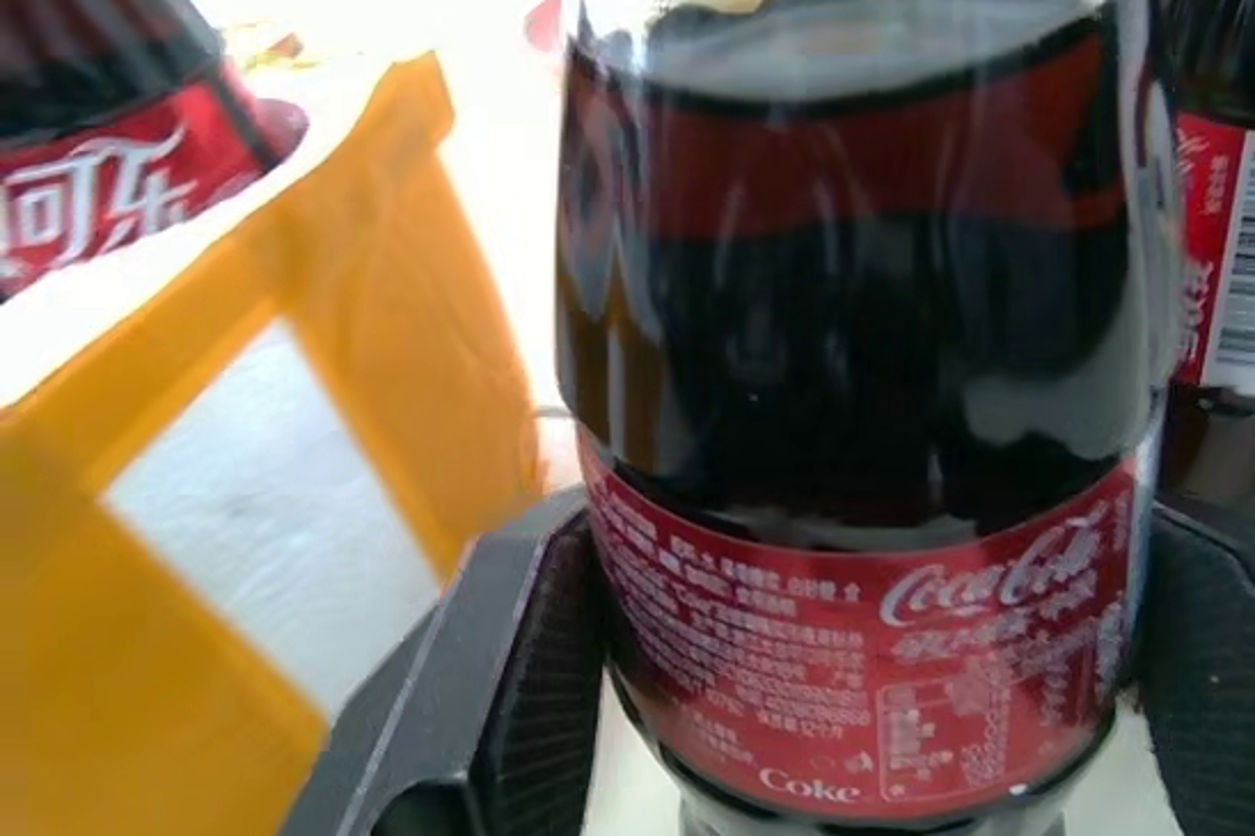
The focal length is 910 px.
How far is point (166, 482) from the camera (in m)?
0.11
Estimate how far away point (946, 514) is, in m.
0.06
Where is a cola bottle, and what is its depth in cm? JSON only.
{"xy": [853, 475], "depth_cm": 6.0}
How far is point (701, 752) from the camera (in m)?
0.08
